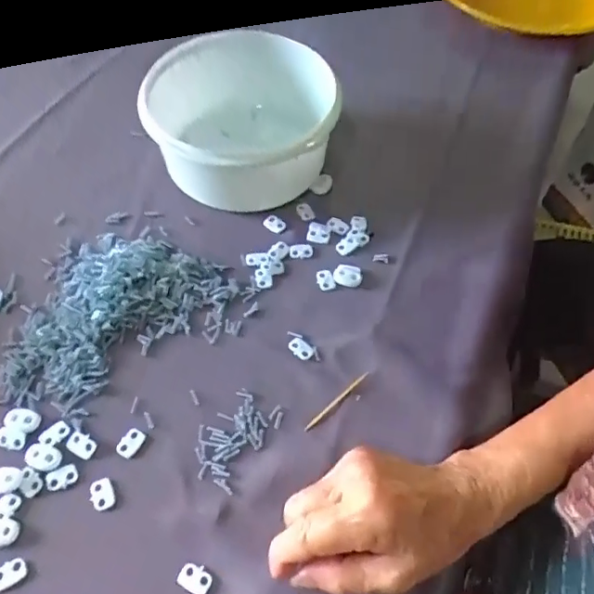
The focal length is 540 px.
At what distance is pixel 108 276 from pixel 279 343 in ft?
0.460

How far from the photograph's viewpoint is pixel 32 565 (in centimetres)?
31.9

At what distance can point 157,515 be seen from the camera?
33.6cm

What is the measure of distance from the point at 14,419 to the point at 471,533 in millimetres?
296

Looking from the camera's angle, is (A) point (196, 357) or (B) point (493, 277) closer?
(A) point (196, 357)

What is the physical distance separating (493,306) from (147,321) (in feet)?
0.942

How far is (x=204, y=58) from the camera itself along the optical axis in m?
0.468

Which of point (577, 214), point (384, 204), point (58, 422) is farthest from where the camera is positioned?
point (577, 214)

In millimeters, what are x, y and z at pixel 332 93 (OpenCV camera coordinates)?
(30, -169, 448)

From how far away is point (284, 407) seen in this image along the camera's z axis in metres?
0.376

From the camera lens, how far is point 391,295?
1.381ft

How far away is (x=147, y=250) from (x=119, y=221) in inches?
1.84

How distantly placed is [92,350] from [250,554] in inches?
7.02

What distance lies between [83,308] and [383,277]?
0.759 ft

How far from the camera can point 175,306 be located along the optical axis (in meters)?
0.412

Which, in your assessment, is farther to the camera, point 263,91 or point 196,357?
point 263,91

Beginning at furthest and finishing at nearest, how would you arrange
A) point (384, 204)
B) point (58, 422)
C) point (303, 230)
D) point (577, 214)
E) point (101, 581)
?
point (577, 214), point (384, 204), point (303, 230), point (58, 422), point (101, 581)

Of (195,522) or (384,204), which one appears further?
(384,204)

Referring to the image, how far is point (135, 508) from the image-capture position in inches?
13.32

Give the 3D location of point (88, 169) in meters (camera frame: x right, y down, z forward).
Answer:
(-0.188, -0.115, 0.485)

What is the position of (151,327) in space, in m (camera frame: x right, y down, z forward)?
(-0.109, 0.023, 0.404)

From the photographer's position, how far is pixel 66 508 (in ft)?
1.103

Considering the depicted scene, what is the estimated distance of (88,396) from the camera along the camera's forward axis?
14.69 inches
